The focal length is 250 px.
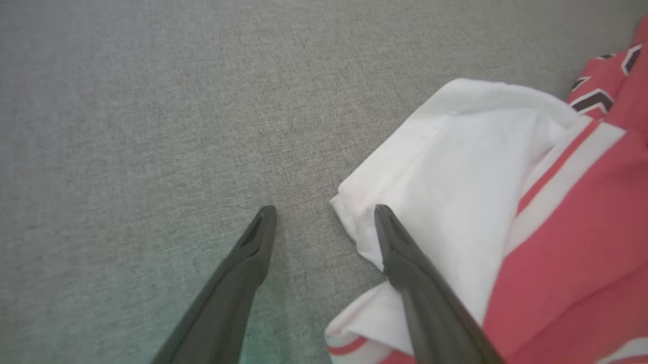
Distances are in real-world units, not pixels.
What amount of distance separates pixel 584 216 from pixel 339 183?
4.06 inches

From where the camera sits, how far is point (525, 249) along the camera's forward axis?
3.77 inches

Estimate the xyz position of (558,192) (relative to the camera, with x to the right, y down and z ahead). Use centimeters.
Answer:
(9.9, 0.0, 10.1)

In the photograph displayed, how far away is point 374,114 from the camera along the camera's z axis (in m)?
0.131

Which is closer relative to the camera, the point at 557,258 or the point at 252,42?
the point at 557,258

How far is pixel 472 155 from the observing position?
0.363 ft

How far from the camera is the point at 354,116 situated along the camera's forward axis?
128 millimetres

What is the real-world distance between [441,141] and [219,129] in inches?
4.12

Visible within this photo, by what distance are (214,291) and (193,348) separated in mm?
16

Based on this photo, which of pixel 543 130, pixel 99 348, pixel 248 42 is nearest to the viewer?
pixel 99 348

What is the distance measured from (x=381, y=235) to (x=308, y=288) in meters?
0.037

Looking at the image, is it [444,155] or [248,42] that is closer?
[444,155]

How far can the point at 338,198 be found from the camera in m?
0.108

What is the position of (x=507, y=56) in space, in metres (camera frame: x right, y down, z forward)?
(0.126, -0.094, 0.165)

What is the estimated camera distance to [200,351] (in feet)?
0.178

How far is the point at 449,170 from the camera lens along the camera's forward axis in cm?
10.9

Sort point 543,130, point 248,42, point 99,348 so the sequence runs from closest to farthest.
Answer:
point 99,348 → point 543,130 → point 248,42

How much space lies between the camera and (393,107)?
0.438ft

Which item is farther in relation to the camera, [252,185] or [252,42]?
[252,42]

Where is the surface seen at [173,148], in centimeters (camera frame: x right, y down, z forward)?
(-6.8, -2.0, 11.1)

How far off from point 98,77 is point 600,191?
0.240 metres

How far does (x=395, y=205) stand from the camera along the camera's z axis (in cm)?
10.7

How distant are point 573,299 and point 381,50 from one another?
0.153 m
